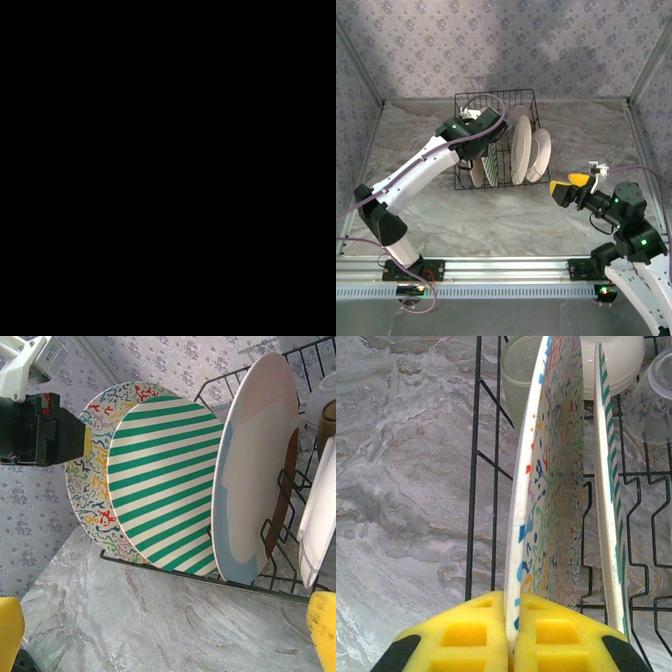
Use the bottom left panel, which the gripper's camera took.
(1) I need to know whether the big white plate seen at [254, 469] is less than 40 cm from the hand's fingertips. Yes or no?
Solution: Yes.
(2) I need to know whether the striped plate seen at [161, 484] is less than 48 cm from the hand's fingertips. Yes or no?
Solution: Yes.
